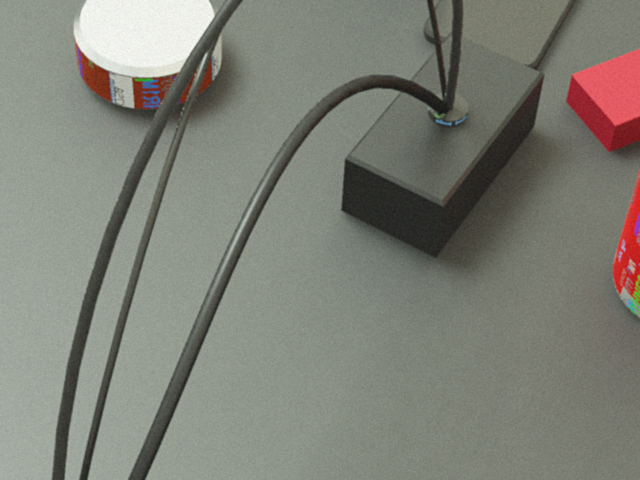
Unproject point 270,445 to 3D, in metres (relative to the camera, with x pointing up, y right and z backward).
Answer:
(-0.102, -0.025, -0.825)

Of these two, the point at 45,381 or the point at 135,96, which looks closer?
the point at 45,381

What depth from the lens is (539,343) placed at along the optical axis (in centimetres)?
87.0

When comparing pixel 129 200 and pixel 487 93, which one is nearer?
pixel 129 200

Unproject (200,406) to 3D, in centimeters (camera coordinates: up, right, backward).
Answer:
(-8.4, -6.0, -83.8)

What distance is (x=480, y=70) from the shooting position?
92.7cm

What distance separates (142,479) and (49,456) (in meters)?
0.122

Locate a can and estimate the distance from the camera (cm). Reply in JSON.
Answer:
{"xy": [140, 47], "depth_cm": 94.6}

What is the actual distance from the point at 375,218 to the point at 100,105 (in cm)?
18.0

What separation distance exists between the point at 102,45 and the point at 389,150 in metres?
0.182

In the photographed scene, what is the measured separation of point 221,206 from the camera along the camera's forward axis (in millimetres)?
920

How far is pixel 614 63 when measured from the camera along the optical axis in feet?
3.177

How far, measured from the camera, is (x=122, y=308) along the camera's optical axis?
636mm

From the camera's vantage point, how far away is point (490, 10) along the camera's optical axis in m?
1.014

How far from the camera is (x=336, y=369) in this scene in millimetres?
855

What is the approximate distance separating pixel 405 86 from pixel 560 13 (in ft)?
0.668

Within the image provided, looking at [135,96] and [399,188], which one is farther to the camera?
[135,96]

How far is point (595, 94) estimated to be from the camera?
0.952m
